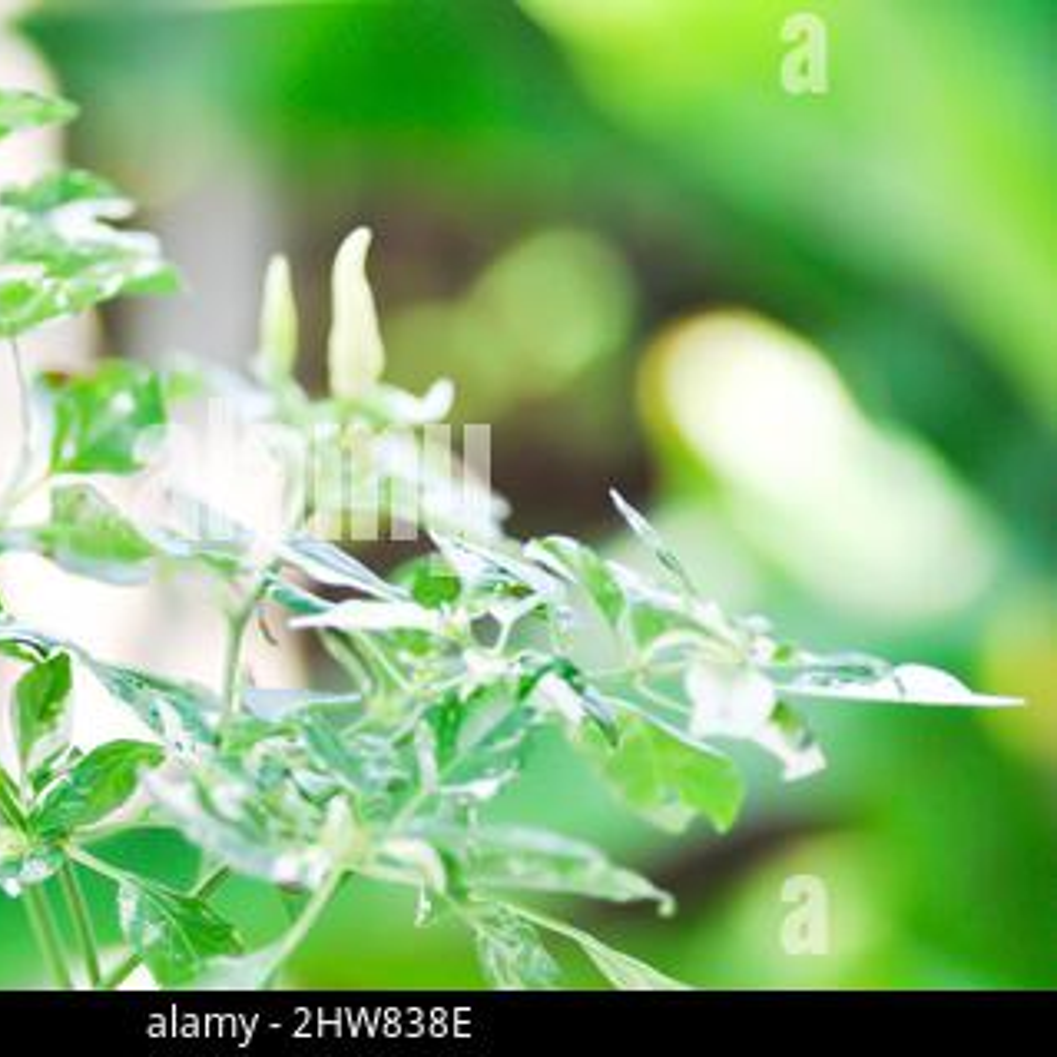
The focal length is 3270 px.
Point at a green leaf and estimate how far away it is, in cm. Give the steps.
Position in the image: (899, 690)
Edges: (780, 687), (1018, 700)
Apparent size = sqrt((1018 - 780)**2 + (700 - 687)**2) = 238 px
Real size ~ 3.6 cm
Depth = focal length * real size / apparent size = 3270 * 3.6 / 238 = 49.5 cm
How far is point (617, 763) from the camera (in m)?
0.49
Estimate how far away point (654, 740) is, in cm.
49.3
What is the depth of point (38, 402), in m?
0.57
